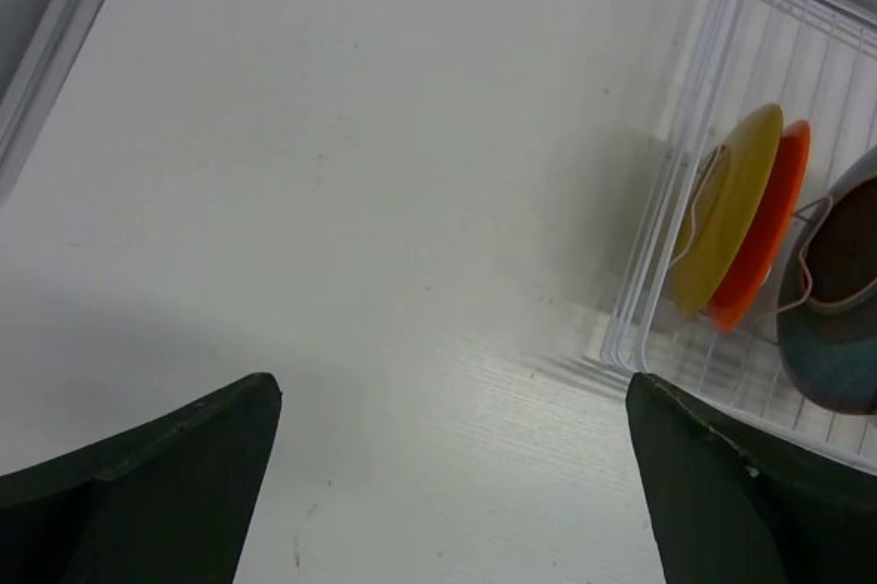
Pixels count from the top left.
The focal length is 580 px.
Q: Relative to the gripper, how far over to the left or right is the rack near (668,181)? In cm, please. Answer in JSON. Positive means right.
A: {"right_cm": 16.4}
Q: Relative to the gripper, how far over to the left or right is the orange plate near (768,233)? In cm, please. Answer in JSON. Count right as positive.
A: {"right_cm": 17.4}
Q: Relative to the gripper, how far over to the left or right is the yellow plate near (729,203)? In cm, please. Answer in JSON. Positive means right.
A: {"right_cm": 15.5}
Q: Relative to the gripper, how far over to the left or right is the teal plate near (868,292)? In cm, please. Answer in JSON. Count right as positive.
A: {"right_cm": 24.1}
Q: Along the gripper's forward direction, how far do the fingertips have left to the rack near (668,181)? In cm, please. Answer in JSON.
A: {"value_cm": 29.9}
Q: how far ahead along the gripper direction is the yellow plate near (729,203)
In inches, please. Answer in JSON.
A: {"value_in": 7.2}
